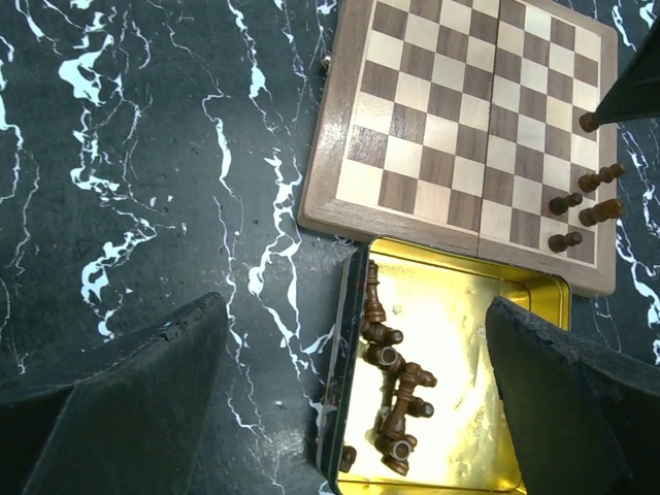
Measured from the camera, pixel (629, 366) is 84 mm away.
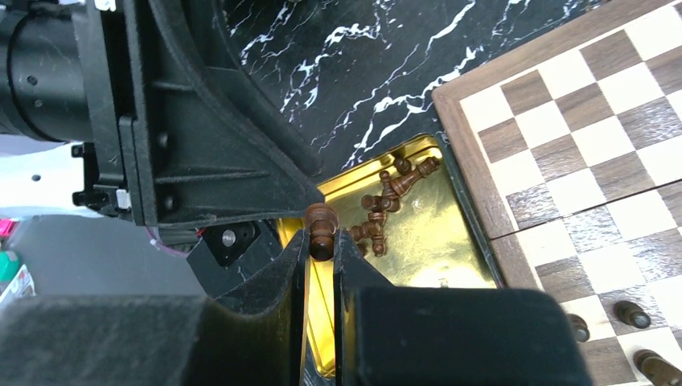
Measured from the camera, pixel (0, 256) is 641 mm away.
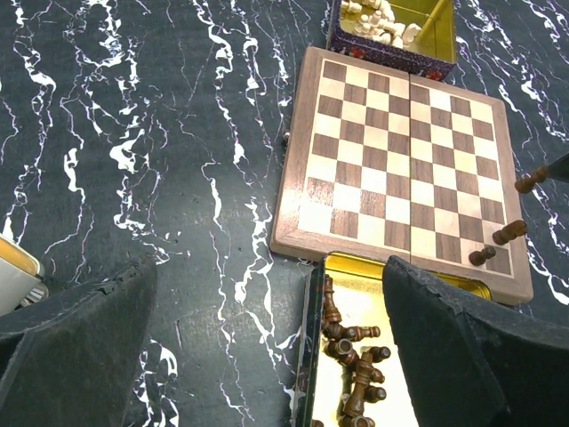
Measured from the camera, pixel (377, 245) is 397 mm away.
